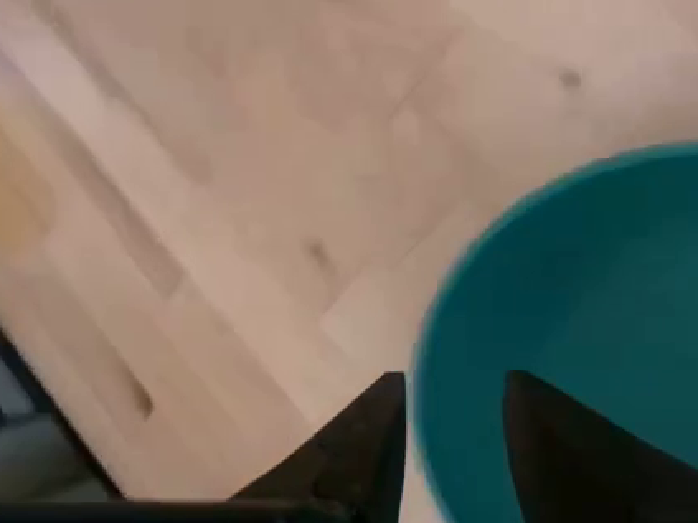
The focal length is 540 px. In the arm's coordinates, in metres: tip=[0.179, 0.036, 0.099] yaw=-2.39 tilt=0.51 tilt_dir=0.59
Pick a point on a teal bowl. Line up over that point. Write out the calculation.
Teal bowl: pixel (695, 332)
Going straight down, the gripper lands at: (554, 293)
Error right in the picture ~ 0.044 m
Error up in the picture ~ -0.011 m
Picture right, in the arm's axes = (cos(yaw), sin(yaw)) = (cos(-2.39), sin(-2.39)) = (-0.731, -0.683)
Picture up, in the arm's axes = (-sin(yaw), cos(yaw)) = (0.683, -0.731)
Move = error right * picture right + error up * picture up = 0.044 * (-0.731, -0.683) + (-0.011) * (0.683, -0.731) = (-0.040, -0.022) m
New position = tip + move = (0.179, 0.036) + (-0.040, -0.022) = (0.139, 0.014) m
Length of the move = sqrt((-0.040)**2 + (-0.022)**2) = 0.046 m
Lined up to begin with (within 0.02 m)? 0.046 >= 0.02, so no
